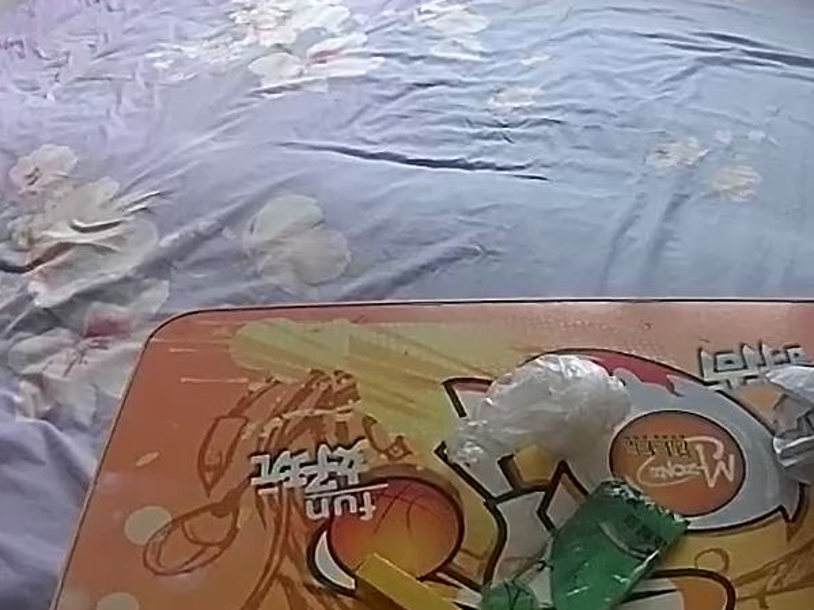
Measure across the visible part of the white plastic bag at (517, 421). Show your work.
Real size ~ 8.4 cm
Endpoints: (445, 446), (624, 384)
Size in pixels = sqrt((624 - 445)**2 + (446 - 384)**2) = 189 px
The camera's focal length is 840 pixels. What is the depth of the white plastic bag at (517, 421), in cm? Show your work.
Depth = focal length * real size / size in pixels = 840 * 8.4 / 189 = 37.3 cm
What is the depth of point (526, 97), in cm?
106.8
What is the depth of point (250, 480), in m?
0.385
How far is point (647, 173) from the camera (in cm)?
94.5
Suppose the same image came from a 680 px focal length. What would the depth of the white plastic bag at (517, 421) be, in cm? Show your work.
Depth = focal length * real size / size in pixels = 680 * 8.4 / 189 = 30.2 cm
